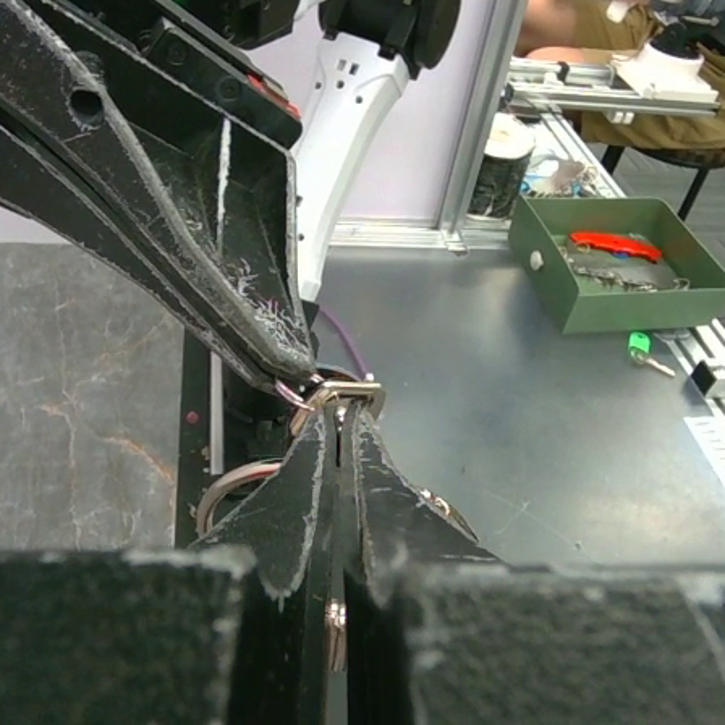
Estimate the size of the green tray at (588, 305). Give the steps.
Actual span ≈ 22.9 cm
Edge pixels: (523, 266), (719, 266)
Span in the image = 719 − 523 = 196 px
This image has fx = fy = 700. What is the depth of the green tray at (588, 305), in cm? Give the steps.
Distance from the camera = focal length × actual span / span in the image = 700 × 22.9 / 196 = 81.8 cm
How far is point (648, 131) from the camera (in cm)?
137.4
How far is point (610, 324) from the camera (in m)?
0.771
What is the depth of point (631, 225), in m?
0.899
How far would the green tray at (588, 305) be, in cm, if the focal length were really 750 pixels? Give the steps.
Distance from the camera = focal length × actual span / span in the image = 750 × 22.9 / 196 = 87.6 cm
